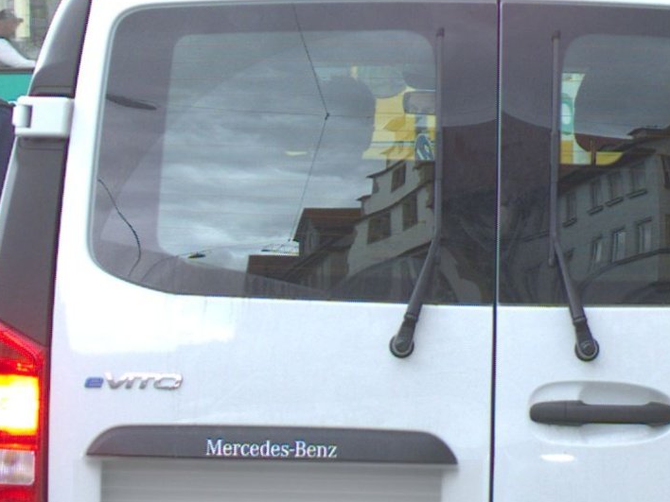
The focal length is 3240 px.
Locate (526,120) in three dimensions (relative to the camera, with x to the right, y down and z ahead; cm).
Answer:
(32, -22, 547)

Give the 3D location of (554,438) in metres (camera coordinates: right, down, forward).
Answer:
(0.36, 0.31, 5.39)

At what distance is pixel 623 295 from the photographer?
5411 millimetres

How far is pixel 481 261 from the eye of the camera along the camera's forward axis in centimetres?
543

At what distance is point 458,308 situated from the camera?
213 inches

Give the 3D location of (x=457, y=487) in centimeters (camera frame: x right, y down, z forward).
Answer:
(21, 39, 541)

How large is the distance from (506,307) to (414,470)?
0.32 m

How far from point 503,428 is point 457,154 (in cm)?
47

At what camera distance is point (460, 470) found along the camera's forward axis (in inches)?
213

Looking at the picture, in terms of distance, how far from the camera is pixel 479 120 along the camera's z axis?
5.47 metres

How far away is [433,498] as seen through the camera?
5484mm

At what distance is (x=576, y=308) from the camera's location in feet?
17.8

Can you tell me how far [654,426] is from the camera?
17.8 ft

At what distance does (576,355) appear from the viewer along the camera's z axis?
5.44m
